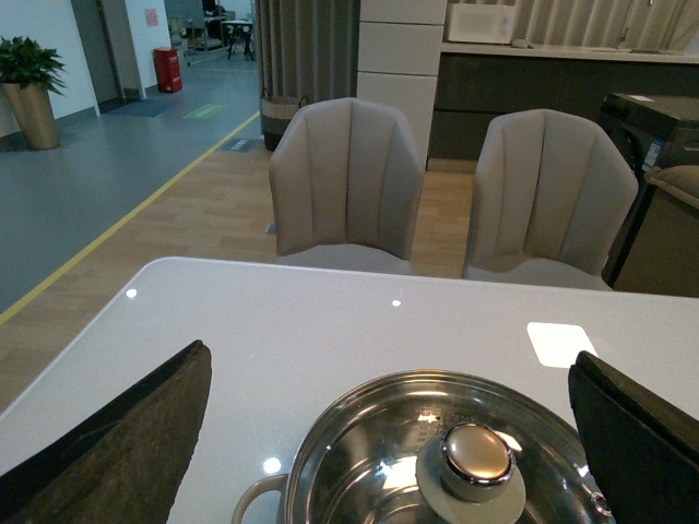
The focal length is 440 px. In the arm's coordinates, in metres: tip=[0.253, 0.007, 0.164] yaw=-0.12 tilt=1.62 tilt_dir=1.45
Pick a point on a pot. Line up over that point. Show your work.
Pot: at (328, 420)
Spot straight below the gripper: below the picture
Offset right in the picture ~ -0.018 m
Offset up in the picture ~ 0.174 m
Picture right, in the arm's axes = (cos(yaw), sin(yaw)) = (cos(-0.12), sin(-0.12)) = (0.993, -0.120)
Picture up, in the arm's axes = (-sin(yaw), cos(yaw)) = (0.120, 0.993)
Move = offset right * picture right + offset up * picture up = -0.018 * (0.993, -0.120) + 0.174 * (0.120, 0.993) = (0.003, 0.175) m
Target = tip + move = (0.253, 0.007) + (0.003, 0.175) = (0.256, 0.182) m
Distance to move = sqrt(0.003**2 + 0.175**2) = 0.175 m
Lined up before moving (within 0.02 m)? 0.175 >= 0.02, so no
